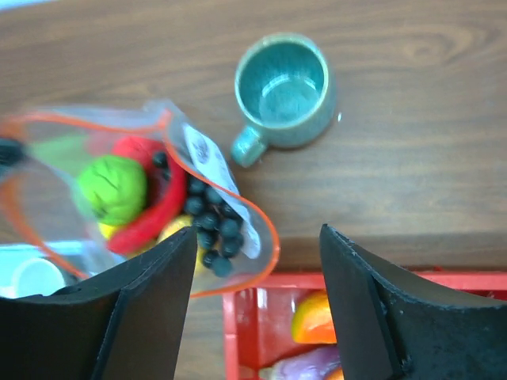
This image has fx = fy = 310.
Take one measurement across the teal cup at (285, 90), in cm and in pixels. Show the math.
Physical size ≈ 11.3 cm
Edge pixels: (283, 147), (288, 33)
Apparent size = sqrt((288 - 283)^2 + (147 - 33)^2) = 114 px
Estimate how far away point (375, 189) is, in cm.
36.0
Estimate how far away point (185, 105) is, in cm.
41.2
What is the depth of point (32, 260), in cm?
34.8
